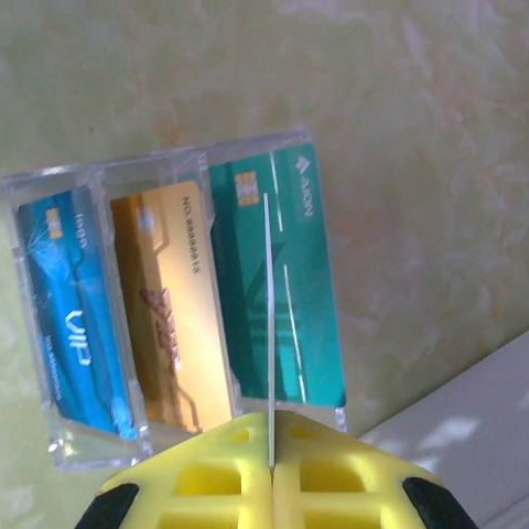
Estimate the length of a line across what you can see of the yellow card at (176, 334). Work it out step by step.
Actual size ≈ 8.6 cm
Edge pixels: (154, 190), (192, 431)
Size in the image = sqrt((192 - 154)^2 + (431 - 190)^2) = 244 px
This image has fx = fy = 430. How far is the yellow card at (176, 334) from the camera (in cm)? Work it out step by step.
Distance from the camera = focal length * actual size / size in the image = 430 * 8.6 / 244 = 15.2 cm
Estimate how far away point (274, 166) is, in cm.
13.6
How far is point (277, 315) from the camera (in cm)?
14.1
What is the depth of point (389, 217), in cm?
20.6
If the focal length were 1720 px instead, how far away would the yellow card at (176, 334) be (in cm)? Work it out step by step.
Distance from the camera = focal length * actual size / size in the image = 1720 * 8.6 / 244 = 60.6 cm
